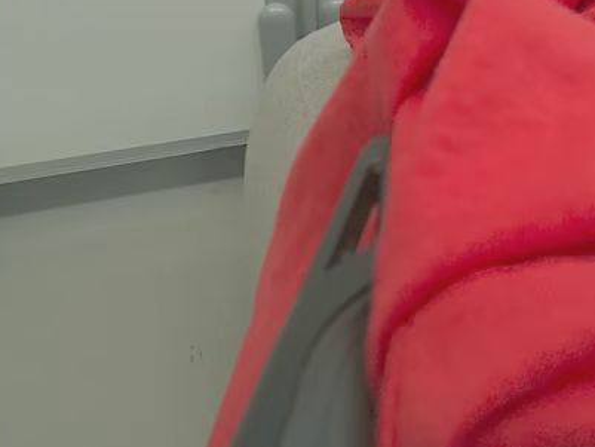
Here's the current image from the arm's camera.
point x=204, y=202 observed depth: 0.864 meters
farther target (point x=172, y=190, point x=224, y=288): Point x=172, y=190
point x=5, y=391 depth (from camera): 0.692 meters
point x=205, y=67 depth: 0.777 meters
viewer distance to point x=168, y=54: 0.760 meters
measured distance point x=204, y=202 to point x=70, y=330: 0.203 meters
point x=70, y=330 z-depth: 0.740 meters
